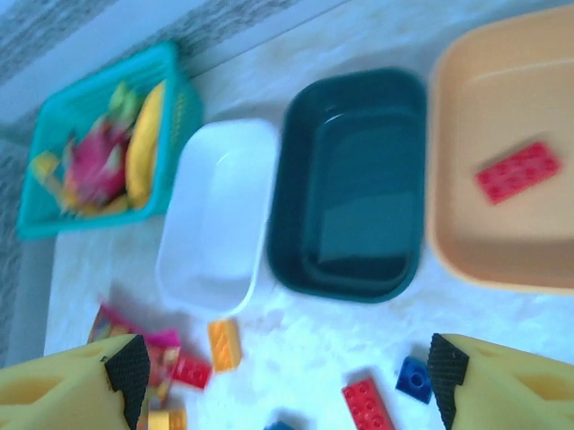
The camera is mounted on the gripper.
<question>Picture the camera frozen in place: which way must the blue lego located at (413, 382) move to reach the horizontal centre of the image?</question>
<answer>left</answer>
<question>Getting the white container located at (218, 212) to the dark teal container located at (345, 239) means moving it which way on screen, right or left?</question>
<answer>right</answer>
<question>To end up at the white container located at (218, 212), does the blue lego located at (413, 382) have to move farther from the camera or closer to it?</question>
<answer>farther</answer>
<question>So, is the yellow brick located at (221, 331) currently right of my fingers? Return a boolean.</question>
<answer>False</answer>
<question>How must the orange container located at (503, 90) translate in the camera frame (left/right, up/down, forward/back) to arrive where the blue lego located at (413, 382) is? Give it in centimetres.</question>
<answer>left 10.5 / down 29.1 / back 3.0</answer>
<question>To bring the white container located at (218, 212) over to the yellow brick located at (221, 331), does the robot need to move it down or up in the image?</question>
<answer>down</answer>
